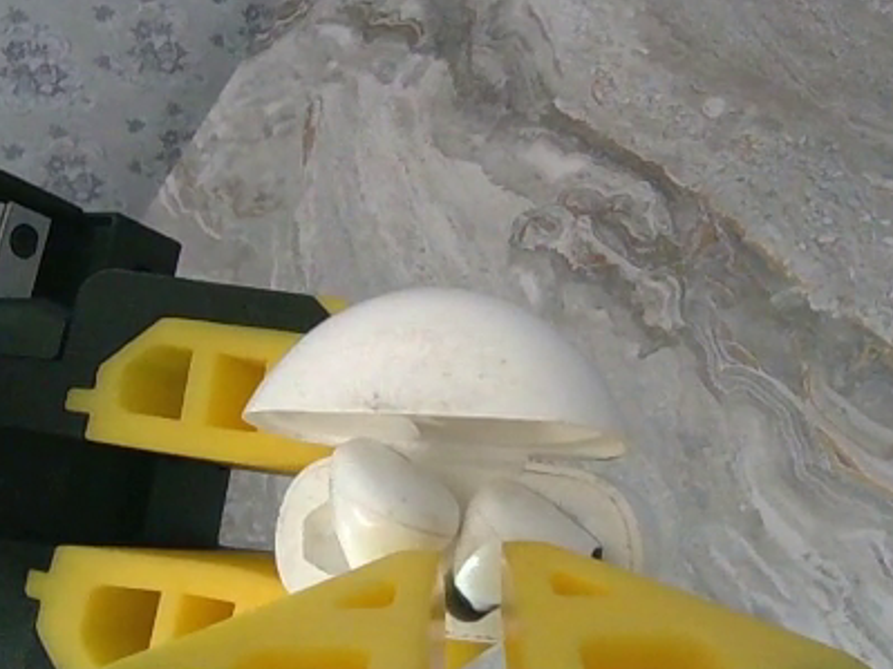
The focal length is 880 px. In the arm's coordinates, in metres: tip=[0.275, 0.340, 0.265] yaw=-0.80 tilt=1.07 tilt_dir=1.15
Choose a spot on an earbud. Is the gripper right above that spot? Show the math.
Earbud: at (466, 569)
Going straight down, the gripper lands at: (483, 588)
Error right in the picture ≈ -0.002 m
Error up in the picture ≈ 0.002 m
Picture right, in the arm's axes = (cos(yaw), sin(yaw)) = (cos(-0.80), sin(-0.80)) = (0.697, -0.717)
Picture up, in the arm's axes = (-sin(yaw), cos(yaw)) = (0.717, 0.697)
Move = error right · picture right + error up · picture up = -0.002 · (0.697, -0.717) + 0.002 · (0.717, 0.697) = (0.000, 0.003) m
Goal = tip + move = (0.275, 0.340) + (0.000, 0.003) = (0.275, 0.343) m
Distance to move = √(0.000² + 0.003²) = 0.003 m
Lined up (within 0.02 m)? 0.003 < 0.02, so yes
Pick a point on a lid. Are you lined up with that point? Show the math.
Lid: at (428, 368)
Going straight down, the gripper lands at: (483, 588)
Error right in the picture ≈ 0.003 m
Error up in the picture ≈ 0.021 m
Picture right, in the arm's axes = (cos(yaw), sin(yaw)) = (cos(-0.80), sin(-0.80)) = (0.697, -0.717)
Picture up, in the arm's axes = (-sin(yaw), cos(yaw)) = (0.717, 0.697)
Move = error right · picture right + error up · picture up = 0.003 · (0.697, -0.717) + 0.021 · (0.717, 0.697) = (0.017, 0.012) m
Goal = tip + move = (0.275, 0.340) + (0.017, 0.012) = (0.292, 0.352) m
Distance to move = √(0.017² + 0.012²) = 0.021 m
Lined up (within 0.02 m)? 0.021 ≥ 0.02, so no
